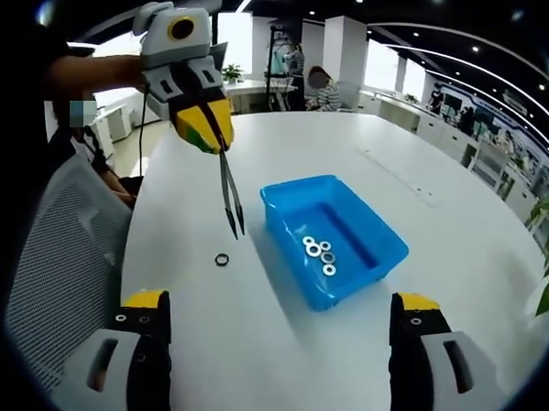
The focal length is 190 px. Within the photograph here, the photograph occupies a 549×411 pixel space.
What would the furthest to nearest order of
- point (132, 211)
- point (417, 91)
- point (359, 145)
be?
point (417, 91) > point (359, 145) > point (132, 211)

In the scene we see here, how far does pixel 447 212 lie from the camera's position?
1.013 ft

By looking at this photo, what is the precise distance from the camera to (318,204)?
12.07 inches

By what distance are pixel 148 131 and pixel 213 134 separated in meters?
4.144

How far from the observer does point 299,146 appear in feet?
1.668

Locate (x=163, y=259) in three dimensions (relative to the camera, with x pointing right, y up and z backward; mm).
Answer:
(-149, -71, -221)

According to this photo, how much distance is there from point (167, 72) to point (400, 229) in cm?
38.8

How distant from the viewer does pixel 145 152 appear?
228.6 cm

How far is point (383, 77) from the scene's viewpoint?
3.740 m

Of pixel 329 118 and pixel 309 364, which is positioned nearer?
pixel 309 364

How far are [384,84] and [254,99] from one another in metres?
3.927

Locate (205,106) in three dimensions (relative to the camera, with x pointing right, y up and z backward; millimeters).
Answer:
(-60, 86, -146)

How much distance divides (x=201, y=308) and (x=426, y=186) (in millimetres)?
542

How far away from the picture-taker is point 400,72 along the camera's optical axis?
3706mm

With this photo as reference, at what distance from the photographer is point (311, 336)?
15.8 centimetres

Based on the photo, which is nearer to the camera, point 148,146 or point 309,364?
point 309,364

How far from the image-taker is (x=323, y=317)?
6.85 inches

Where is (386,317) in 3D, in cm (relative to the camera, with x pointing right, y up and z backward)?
(12.5, -12.6, -16.5)

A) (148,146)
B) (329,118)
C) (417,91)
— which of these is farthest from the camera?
(417,91)

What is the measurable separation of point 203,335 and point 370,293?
19.2 centimetres

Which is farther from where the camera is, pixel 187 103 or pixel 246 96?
pixel 246 96

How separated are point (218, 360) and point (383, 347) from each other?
167 millimetres

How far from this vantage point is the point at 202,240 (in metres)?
0.252
